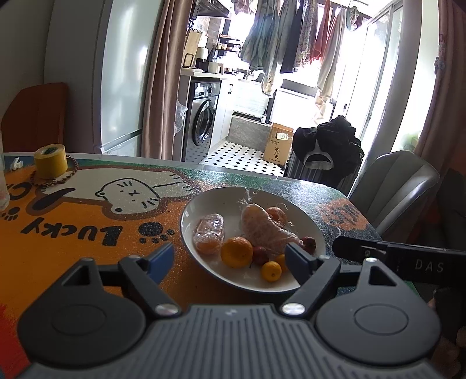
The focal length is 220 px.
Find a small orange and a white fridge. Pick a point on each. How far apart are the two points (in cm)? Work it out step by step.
Small orange: pixel (236, 249), depth ≈ 25.1 cm
White fridge: pixel (99, 42), depth ≈ 59.4 cm
Difference in the image plane ≈ 86.4 cm
Depth difference = 59.4 - 25.1 = 34.3 cm
Straight-line distance = √(difference in the image plane² + depth difference²) = √(86.4² + 34.3²) = 93.0 cm
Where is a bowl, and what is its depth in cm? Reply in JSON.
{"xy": [224, 200], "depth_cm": 35.3}
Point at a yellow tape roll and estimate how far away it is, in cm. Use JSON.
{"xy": [51, 157], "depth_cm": 32.1}
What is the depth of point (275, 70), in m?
1.768
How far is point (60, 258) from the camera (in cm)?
21.0
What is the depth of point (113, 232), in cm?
27.6
